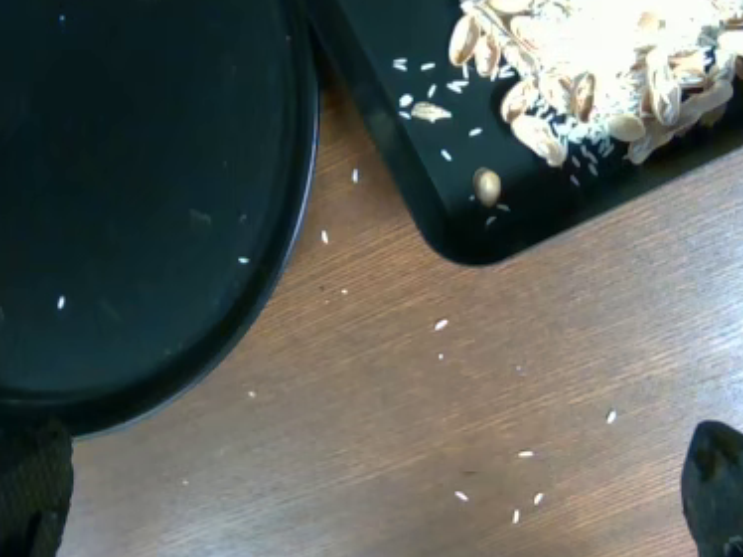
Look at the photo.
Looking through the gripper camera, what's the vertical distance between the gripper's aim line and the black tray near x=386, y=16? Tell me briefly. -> Nudge it 3.0 centimeters up.
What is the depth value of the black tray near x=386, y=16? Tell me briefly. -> The camera is 30.0 centimeters from the black tray near x=386, y=16.
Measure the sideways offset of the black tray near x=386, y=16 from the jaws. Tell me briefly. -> Around 0.4 centimeters to the right.
